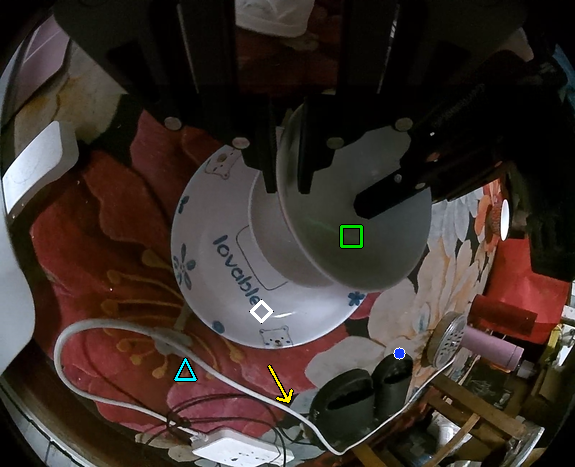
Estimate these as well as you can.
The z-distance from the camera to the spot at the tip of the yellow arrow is 26.1cm.
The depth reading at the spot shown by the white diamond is 19.7cm.
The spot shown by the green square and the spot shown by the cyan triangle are 23.3cm apart.
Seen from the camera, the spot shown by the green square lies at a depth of 14.3cm.
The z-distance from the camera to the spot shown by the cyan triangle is 20.4cm.
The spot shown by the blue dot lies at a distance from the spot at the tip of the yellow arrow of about 21.4cm.
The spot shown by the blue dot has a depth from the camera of 32.5cm.
